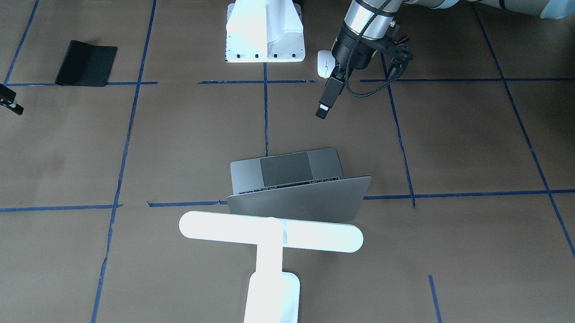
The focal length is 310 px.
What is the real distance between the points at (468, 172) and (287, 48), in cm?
68.4
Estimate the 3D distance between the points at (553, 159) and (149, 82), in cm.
125.3
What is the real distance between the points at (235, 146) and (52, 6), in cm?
86.2
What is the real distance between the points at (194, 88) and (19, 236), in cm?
59.7
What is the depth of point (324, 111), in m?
0.604
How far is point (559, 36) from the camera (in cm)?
113.5
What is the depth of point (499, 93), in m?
1.018
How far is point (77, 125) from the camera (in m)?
0.901
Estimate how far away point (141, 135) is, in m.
0.896
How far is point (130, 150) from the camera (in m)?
0.880
